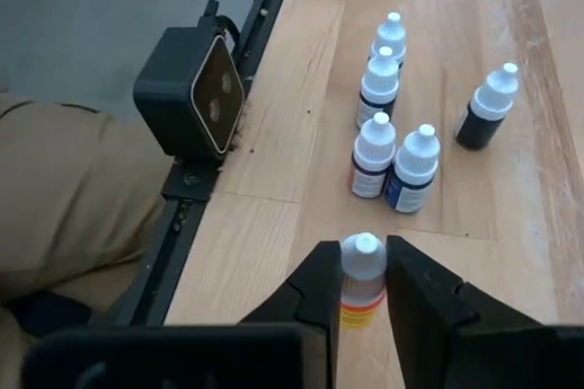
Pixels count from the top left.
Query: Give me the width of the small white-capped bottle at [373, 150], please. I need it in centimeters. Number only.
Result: 1.7
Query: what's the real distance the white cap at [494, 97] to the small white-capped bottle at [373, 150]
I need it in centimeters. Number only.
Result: 6.5
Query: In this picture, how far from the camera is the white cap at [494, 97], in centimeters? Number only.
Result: 16.7
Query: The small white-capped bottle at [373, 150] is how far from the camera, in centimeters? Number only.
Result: 15.0
